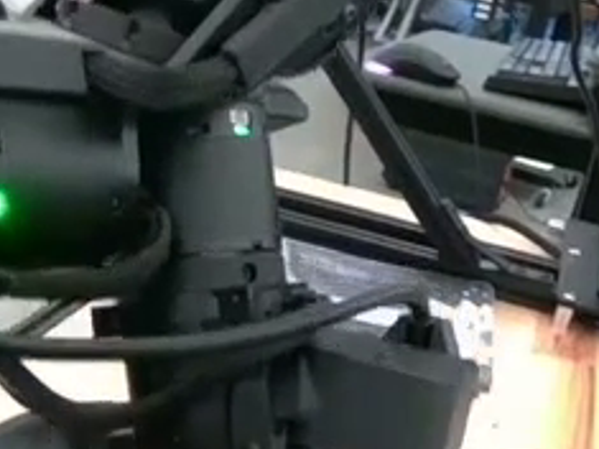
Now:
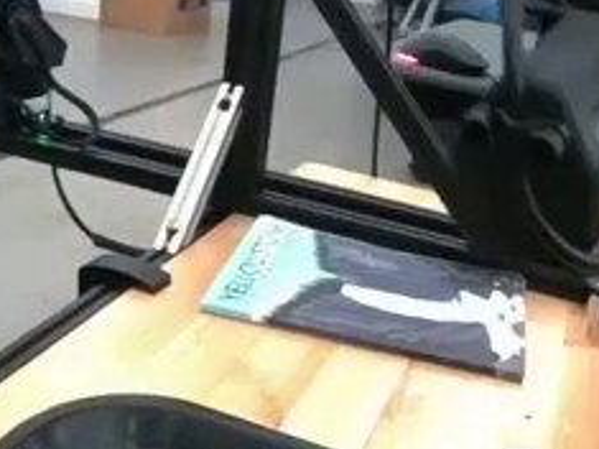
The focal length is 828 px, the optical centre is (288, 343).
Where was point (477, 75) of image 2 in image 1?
[449, 85]
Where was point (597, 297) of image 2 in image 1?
[564, 308]
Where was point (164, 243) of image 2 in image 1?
hidden
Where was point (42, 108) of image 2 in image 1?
hidden
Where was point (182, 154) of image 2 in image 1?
hidden
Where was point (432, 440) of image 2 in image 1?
out of view
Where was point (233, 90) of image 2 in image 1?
hidden
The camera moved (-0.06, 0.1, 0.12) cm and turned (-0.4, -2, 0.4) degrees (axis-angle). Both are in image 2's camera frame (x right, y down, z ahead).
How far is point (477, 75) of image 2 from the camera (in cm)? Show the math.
Match in image 1: (449, 85)
Lens distortion: small
Without the rotation = (449, 85) rotated by (0.4, 2, -0.4) degrees = (478, 75)
Shift in x = 478 − 477 = 1 px, too small to triangulate
Depth ≈ 106.5 cm
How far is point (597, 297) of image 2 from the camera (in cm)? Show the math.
Match in image 1: (564, 308)
Lens distortion: small
Without the rotation = (564, 308) rotated by (0.4, 2, -0.4) degrees = (596, 300)
Shift in y = 300 − 297 = 3 px, too small to triangulate
Depth ≈ 62.0 cm
